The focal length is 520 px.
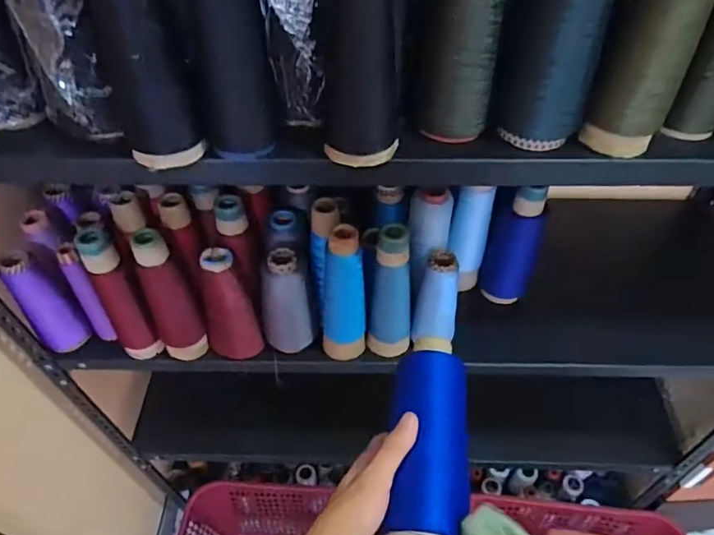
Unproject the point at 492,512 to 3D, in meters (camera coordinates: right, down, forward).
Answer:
(0.103, 0.186, 0.371)

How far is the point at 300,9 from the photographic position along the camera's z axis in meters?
0.475

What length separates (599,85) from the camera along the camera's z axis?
19.22 inches

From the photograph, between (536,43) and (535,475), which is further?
(535,475)

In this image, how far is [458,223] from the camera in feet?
2.544

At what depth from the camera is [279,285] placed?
717mm

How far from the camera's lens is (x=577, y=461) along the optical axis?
1.355 metres

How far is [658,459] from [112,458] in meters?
1.257

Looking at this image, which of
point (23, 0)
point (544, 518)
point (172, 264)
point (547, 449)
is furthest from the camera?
point (547, 449)

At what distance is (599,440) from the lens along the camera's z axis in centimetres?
130.9

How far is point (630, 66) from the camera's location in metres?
0.472

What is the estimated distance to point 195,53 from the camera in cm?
47.7

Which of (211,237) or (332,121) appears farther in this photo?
(211,237)

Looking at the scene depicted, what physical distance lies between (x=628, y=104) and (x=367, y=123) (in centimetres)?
24.0

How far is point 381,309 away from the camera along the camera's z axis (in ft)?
2.435

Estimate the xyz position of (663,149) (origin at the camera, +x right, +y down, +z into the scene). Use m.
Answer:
(0.304, -0.113, 0.530)

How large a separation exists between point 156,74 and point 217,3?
0.078 metres

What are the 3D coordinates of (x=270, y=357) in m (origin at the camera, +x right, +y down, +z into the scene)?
(-0.136, 0.145, 0.802)

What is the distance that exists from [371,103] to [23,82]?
330 millimetres

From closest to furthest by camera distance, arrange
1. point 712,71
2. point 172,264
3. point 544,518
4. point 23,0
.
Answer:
point 23,0, point 712,71, point 172,264, point 544,518

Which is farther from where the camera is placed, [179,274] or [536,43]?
[179,274]

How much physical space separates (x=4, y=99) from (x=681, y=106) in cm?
65.2

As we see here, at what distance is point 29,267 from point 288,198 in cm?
36.9
